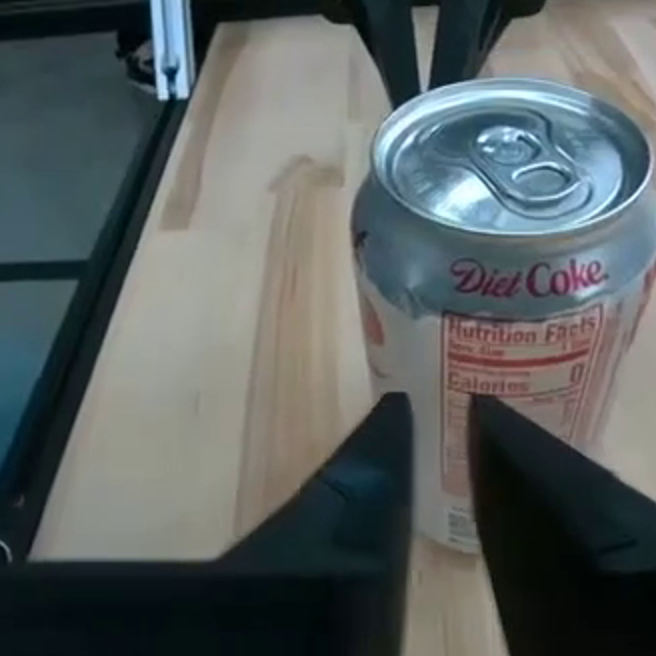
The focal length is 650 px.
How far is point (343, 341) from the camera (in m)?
0.257
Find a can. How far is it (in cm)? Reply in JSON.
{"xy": [509, 233], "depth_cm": 11.2}
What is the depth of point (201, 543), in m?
0.203
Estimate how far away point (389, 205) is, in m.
0.121
